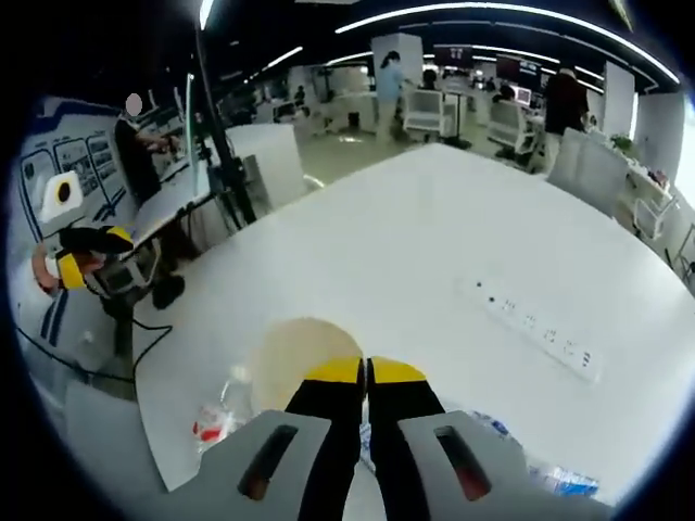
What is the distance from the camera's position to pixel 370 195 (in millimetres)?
557

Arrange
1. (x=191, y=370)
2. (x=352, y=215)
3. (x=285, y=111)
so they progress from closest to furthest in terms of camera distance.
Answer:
(x=191, y=370) → (x=352, y=215) → (x=285, y=111)

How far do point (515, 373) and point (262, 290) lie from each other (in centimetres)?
40.4

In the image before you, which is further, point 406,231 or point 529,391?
point 406,231

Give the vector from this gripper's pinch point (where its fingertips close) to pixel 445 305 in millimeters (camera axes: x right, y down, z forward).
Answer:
(111, 20, 179)

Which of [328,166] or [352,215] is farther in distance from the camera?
[328,166]

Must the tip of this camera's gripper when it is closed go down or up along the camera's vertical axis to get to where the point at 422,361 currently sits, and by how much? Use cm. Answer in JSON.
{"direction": "down", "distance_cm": 7.8}

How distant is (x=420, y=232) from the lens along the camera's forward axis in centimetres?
43.0

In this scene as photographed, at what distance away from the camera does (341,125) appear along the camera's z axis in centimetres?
421.4

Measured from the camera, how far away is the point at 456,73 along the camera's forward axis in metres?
2.22

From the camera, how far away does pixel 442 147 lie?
2.677ft

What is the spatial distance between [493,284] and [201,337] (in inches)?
19.14

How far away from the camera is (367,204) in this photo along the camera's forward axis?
0.53 m

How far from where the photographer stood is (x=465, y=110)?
9.008 feet

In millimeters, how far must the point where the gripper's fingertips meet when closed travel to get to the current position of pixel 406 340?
167

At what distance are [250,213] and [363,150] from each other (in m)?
2.88

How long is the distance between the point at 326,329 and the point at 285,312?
0.736ft

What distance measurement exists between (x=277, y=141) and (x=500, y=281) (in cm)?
185.4

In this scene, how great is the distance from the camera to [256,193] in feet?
6.01

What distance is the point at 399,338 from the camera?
11.04 inches

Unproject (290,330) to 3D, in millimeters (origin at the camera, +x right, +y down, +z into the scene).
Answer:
(-43, 48, 133)

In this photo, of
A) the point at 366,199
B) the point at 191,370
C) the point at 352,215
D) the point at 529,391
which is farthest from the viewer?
the point at 366,199

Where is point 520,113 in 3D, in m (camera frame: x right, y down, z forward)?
(1.604, -1.393, 1.555)

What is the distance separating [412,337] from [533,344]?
17.9 centimetres

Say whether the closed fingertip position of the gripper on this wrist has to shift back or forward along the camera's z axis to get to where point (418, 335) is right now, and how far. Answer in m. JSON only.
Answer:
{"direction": "forward", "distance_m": 0.152}

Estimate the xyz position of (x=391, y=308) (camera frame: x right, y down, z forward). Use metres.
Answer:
(0.044, 0.079, 0.316)
